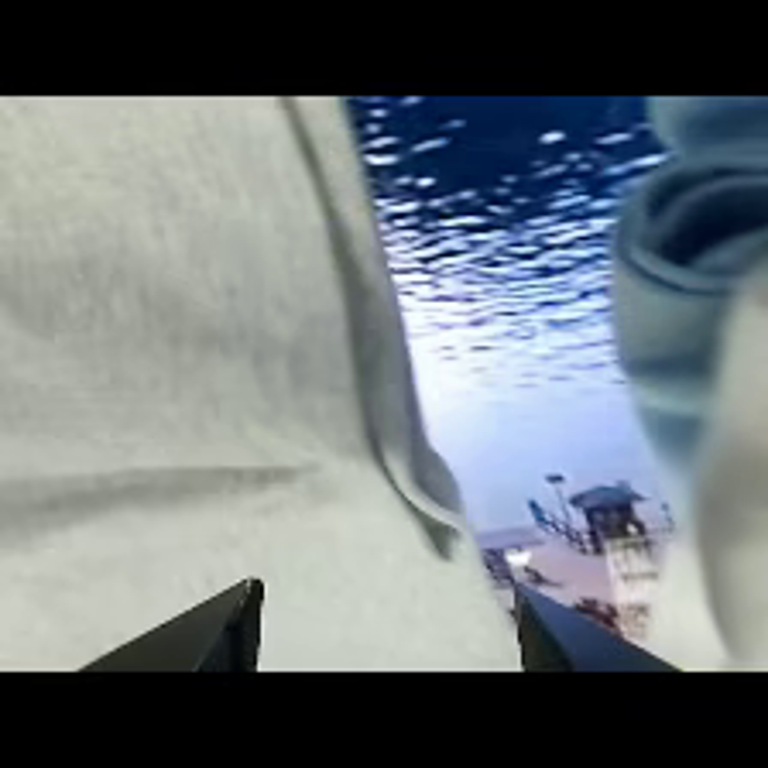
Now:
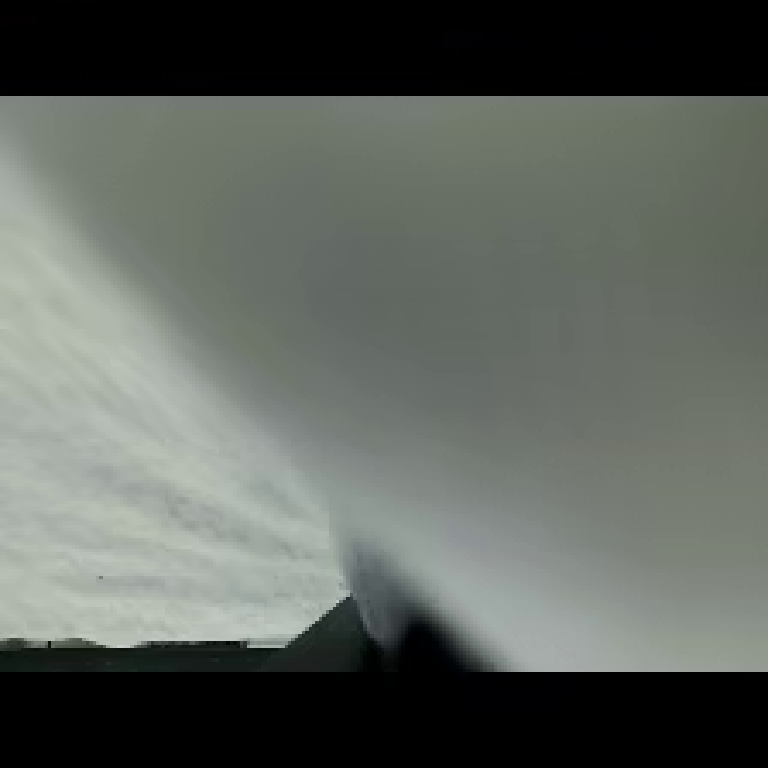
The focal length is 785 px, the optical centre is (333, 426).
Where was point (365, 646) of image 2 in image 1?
on the gripper
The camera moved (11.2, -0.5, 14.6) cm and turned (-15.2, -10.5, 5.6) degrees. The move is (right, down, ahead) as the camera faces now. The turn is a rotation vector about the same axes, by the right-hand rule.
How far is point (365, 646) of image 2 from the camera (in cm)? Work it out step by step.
In image 1: it moves with the camera, so can't triangulate
Estimated depth ≈ 12.9 cm
